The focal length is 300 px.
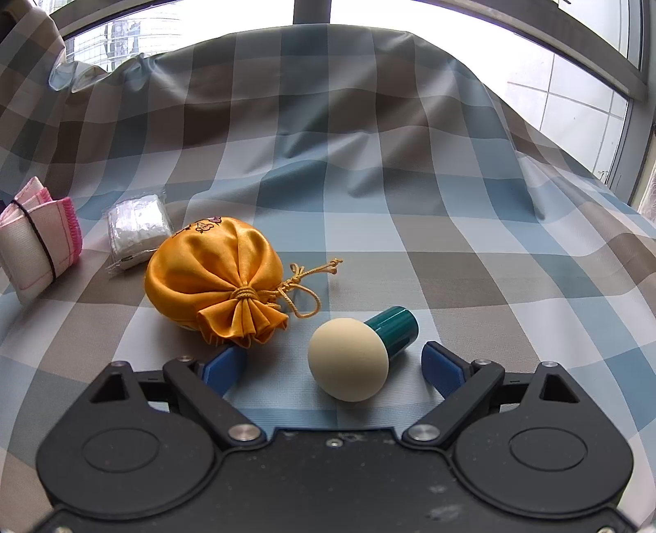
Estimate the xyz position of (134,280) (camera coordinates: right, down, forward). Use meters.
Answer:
(-0.145, 0.008, 0.186)

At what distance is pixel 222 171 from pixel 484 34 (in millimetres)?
731

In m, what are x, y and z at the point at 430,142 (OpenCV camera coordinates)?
(0.109, -0.149, 0.326)

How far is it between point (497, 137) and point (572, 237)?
0.163 metres

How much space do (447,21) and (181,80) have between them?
615 millimetres

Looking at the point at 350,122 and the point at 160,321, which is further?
the point at 350,122

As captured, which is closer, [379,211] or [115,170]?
[379,211]

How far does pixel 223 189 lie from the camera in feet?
0.896

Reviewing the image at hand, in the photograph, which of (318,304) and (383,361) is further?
(318,304)

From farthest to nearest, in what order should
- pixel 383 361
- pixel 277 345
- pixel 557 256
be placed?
1. pixel 557 256
2. pixel 277 345
3. pixel 383 361

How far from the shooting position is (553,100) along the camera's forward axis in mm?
696

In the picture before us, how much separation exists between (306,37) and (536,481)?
461mm

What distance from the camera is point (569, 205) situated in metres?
0.290

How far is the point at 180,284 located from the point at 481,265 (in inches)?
8.32

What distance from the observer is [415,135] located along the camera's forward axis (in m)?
0.326

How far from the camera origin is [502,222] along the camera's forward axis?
11.39 inches

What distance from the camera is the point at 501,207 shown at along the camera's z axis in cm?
30.6

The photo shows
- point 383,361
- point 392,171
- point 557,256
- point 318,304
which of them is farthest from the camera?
point 392,171

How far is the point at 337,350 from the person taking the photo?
4.72 inches

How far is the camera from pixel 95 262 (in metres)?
0.197

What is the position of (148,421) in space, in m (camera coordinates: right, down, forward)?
(-0.041, 0.033, 0.052)

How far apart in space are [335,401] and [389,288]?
0.090 meters

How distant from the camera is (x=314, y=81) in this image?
13.12 inches
